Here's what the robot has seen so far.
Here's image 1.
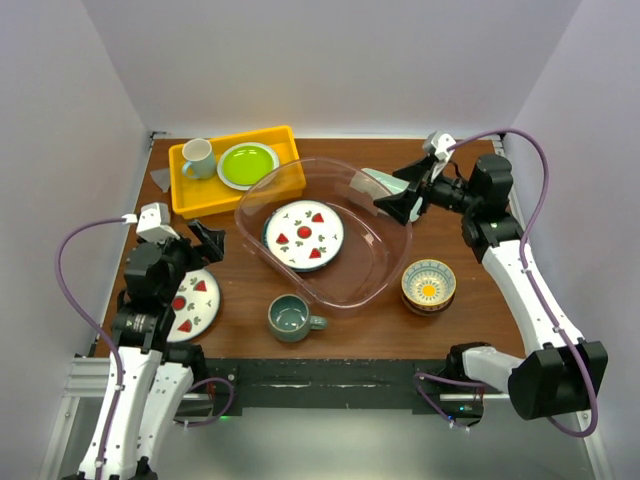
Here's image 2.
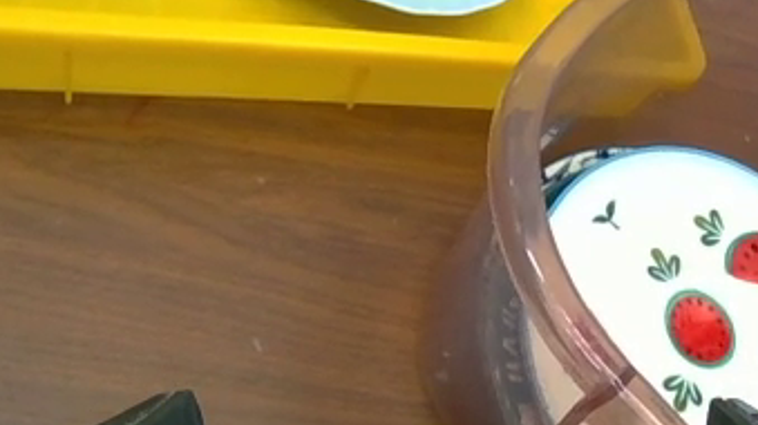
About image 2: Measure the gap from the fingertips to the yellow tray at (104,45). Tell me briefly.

26.1 cm away.

